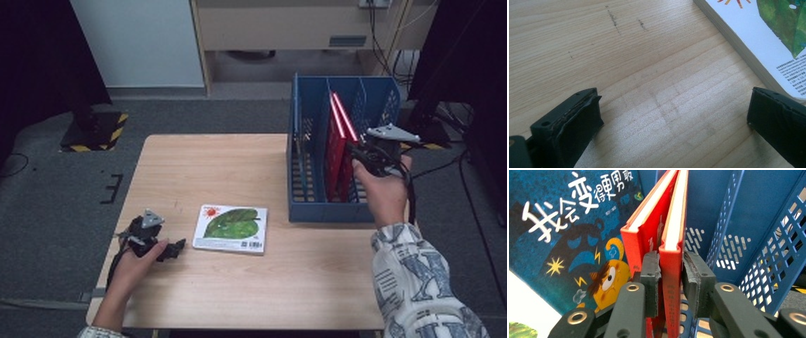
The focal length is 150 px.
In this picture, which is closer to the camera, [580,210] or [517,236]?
[517,236]

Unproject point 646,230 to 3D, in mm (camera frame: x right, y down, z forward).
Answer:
(-6, -13, 85)

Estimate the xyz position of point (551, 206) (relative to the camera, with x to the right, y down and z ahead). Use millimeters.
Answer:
(-93, -42, 133)

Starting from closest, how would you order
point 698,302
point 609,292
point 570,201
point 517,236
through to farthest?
point 698,302 → point 517,236 → point 570,201 → point 609,292

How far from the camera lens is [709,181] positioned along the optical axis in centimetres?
22.8

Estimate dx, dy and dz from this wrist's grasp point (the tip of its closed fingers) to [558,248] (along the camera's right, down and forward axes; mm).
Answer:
(-102, -12, 31)

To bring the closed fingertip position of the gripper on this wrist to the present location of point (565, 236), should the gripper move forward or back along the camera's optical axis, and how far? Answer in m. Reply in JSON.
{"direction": "forward", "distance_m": 0.035}

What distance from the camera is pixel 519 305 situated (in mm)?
322

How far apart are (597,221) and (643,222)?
125 mm

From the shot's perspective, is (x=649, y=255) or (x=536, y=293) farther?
(x=536, y=293)

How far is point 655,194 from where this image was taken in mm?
111

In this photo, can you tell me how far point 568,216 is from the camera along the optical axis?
0.148 m

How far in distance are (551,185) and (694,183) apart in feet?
0.624

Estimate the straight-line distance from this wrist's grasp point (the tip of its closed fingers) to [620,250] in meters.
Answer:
0.136

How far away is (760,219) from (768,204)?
27 millimetres

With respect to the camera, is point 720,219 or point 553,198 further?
point 720,219

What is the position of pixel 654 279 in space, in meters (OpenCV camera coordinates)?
(-0.001, 0.012, 0.070)

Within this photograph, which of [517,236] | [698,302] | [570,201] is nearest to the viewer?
[698,302]

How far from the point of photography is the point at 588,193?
0.166 meters

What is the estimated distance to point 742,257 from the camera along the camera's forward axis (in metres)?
0.298

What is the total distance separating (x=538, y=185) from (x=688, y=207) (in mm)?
208

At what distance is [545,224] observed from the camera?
0.130m

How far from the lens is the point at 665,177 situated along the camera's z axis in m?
0.161

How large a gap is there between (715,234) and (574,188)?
201 millimetres

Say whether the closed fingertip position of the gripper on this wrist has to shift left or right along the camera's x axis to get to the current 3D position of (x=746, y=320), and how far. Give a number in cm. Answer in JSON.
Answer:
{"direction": "right", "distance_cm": 2.1}

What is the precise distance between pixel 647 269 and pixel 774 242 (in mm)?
229

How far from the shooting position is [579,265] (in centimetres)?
16.7
